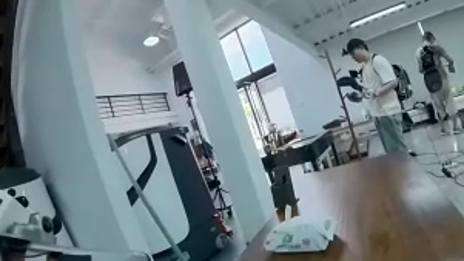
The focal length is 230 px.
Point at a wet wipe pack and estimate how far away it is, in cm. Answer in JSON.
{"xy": [302, 235], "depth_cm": 54.7}
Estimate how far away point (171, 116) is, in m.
7.591
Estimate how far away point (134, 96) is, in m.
7.037
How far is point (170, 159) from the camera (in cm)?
161.5
